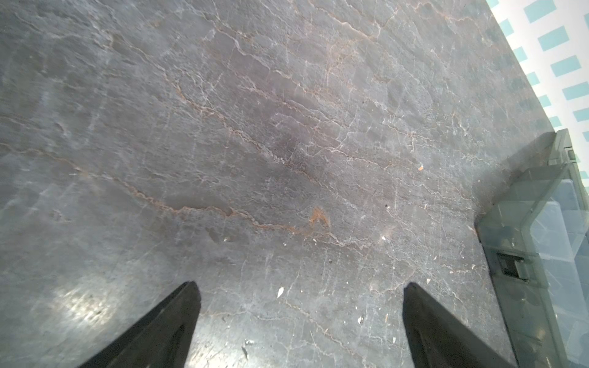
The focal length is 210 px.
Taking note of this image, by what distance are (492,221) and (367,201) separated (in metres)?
0.18

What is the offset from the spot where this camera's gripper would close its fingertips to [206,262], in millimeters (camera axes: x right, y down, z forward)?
(-57, -1, 35)

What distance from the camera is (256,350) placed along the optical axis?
5.40 inches

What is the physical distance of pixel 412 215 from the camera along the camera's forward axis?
0.708 ft

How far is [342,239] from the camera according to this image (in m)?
0.17

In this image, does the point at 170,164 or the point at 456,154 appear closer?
the point at 170,164

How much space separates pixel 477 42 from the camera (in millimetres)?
314

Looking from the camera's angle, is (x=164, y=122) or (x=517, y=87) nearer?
(x=164, y=122)

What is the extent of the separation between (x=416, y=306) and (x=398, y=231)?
13.5cm

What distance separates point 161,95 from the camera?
127 millimetres

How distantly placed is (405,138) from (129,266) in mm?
249

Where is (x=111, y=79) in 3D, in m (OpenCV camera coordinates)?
(-0.107, -0.052, 0.117)

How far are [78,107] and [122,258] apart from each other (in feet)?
0.26

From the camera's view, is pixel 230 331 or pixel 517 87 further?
pixel 517 87

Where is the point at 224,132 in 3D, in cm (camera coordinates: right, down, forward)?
(-5.1, -2.9, 14.1)

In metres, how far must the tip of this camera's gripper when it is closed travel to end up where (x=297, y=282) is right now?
0.06

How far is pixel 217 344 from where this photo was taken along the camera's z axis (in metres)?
0.13

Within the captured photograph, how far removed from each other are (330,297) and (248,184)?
0.11 meters

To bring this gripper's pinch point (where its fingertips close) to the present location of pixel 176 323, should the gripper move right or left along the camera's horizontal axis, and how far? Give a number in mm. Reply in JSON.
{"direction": "left", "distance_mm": 49}

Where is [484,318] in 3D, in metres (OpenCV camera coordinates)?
(0.232, 0.164, 0.256)

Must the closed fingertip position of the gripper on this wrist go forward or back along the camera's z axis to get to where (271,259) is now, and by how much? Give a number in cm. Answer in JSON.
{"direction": "forward", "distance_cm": 5.3}

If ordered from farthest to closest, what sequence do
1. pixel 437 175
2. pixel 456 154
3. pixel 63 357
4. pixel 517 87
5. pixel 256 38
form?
pixel 517 87 > pixel 456 154 > pixel 437 175 > pixel 256 38 > pixel 63 357

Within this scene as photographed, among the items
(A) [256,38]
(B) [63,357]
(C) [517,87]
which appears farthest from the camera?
(C) [517,87]

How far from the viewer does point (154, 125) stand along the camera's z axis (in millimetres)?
124

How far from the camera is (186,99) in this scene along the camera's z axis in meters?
0.13

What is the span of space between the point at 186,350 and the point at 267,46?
0.18m

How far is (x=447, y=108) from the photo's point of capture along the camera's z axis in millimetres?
262
